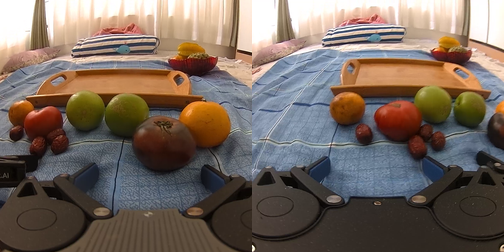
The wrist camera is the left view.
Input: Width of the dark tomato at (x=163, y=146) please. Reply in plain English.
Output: Measured across, the dark tomato at (x=163, y=146) comes to 5.6 centimetres.
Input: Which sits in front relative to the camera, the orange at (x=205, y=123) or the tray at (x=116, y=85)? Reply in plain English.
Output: For the orange at (x=205, y=123) versus the tray at (x=116, y=85), closer to the camera is the orange.
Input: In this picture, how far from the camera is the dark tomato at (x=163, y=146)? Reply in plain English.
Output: The camera sees the dark tomato at (x=163, y=146) at a depth of 14.1 centimetres.
